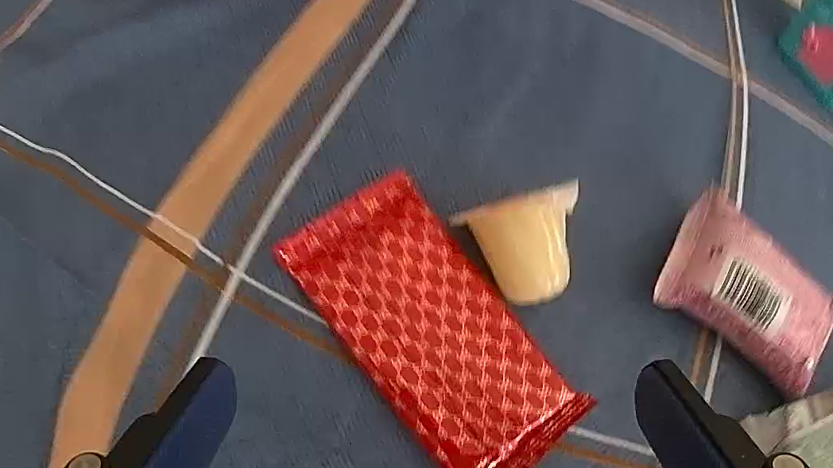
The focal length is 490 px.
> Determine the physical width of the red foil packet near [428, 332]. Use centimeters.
5.6
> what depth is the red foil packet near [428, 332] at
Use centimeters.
16.8
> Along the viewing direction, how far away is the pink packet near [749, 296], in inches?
6.5
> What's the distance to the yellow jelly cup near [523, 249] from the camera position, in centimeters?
16.5
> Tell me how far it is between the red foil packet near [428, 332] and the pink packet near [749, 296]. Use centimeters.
12.9
